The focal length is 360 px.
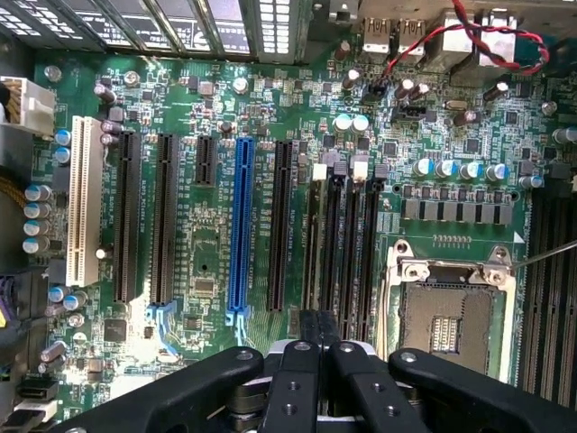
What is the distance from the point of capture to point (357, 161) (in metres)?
0.175

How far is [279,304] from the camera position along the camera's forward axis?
0.614 feet

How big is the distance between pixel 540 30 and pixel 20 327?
10.83 inches

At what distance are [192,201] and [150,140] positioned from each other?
0.039 m

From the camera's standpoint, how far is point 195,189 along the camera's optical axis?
0.190m

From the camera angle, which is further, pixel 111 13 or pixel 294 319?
pixel 294 319

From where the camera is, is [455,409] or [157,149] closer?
[455,409]

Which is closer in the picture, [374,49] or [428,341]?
[374,49]

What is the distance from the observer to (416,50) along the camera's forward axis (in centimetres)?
17.5

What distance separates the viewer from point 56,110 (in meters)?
0.185

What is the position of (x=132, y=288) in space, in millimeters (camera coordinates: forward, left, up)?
(187, 82, -36)

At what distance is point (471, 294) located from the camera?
195mm

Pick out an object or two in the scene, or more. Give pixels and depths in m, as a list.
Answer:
- silver processor socket (448, 311): 0.195 m
- ram (313, 236): 0.190 m
- green motherboard (208, 271): 0.192 m

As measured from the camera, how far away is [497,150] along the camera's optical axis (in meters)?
0.193

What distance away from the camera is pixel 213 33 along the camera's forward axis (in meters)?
0.164

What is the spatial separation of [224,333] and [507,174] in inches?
6.82

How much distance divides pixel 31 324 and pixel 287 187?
0.467 ft

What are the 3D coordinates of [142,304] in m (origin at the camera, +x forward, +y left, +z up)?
(0.191, 0.078, -0.045)
